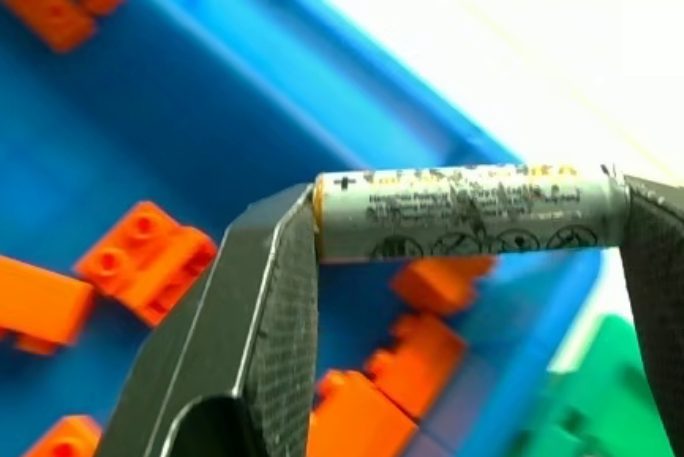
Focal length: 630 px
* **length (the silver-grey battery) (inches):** 1.9
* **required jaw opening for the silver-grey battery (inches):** 0.5
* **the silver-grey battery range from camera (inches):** 3.8
